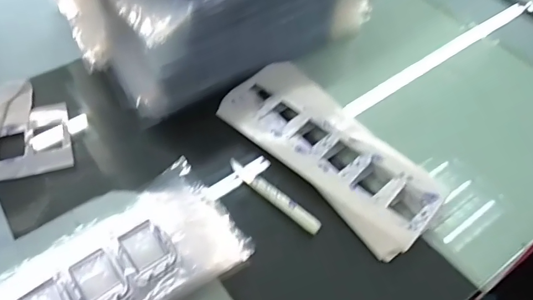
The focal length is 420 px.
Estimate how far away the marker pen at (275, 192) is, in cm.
40.3
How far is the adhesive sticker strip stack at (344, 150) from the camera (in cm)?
42.4
